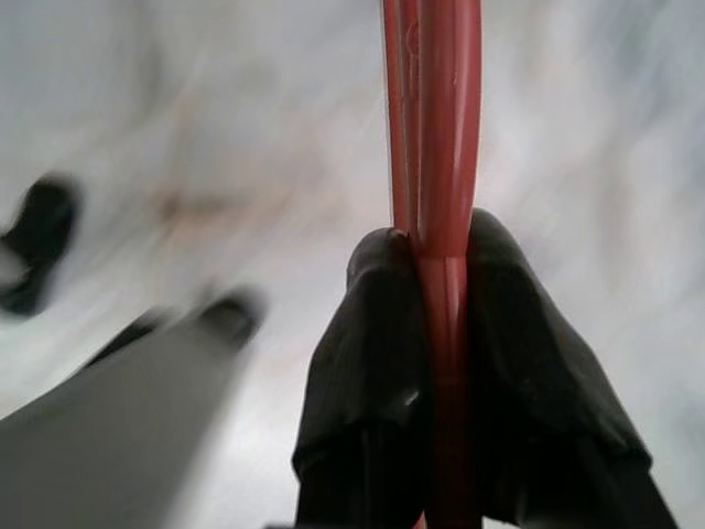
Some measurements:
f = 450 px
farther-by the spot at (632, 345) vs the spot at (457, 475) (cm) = 81.7
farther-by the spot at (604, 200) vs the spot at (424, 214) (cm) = 80.4
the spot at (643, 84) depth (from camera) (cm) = 88.4
